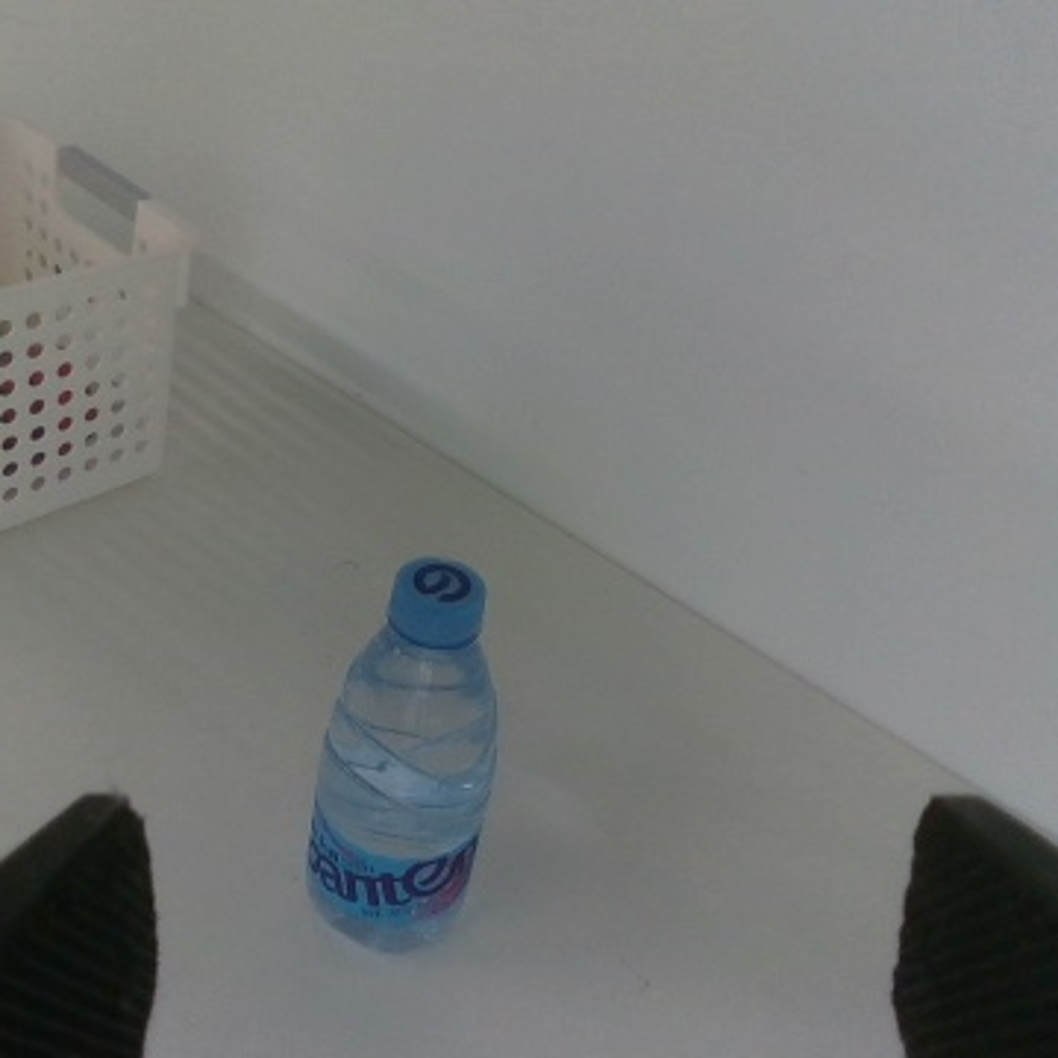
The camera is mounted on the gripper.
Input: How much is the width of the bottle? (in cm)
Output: 6.2
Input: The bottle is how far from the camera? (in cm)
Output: 45.1
